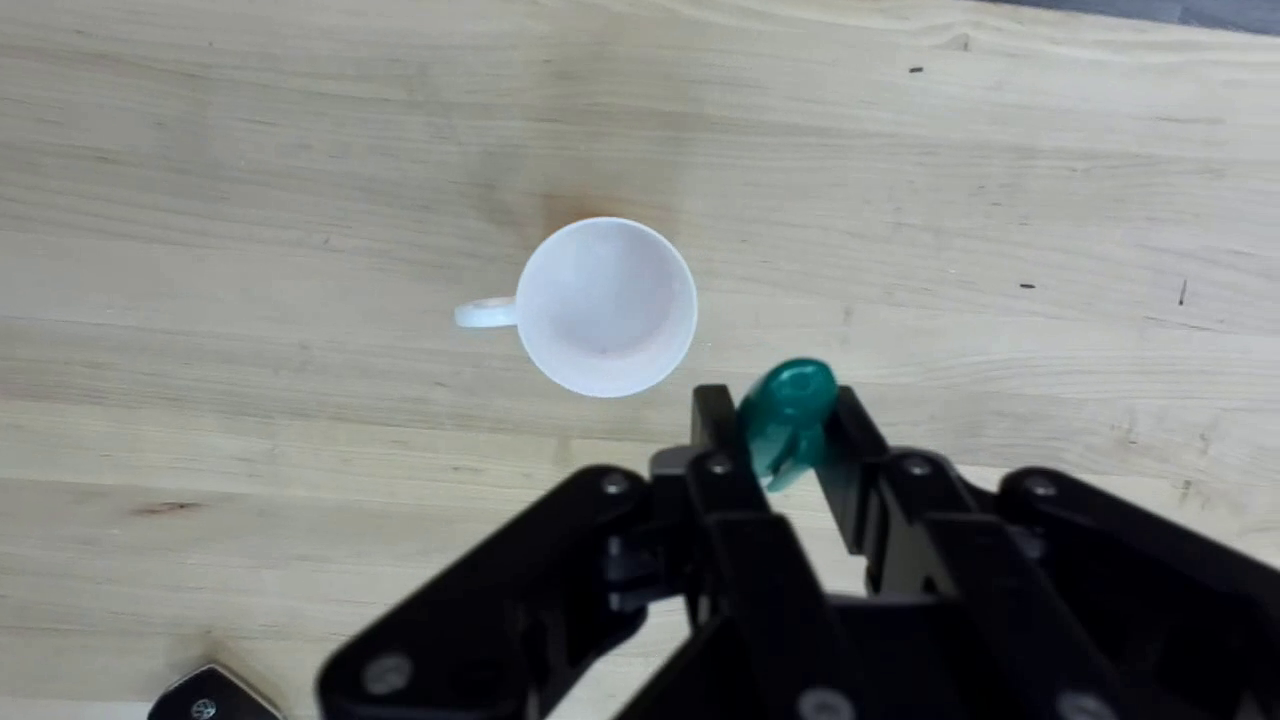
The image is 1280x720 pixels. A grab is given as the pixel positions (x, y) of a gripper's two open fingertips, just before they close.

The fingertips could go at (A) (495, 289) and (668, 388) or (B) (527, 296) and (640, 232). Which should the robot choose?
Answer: A

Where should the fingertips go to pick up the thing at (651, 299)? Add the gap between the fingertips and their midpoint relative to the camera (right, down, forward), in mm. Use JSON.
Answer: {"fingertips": [[508, 300], [707, 294]], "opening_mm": 90, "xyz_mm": [-17, -29, 332]}

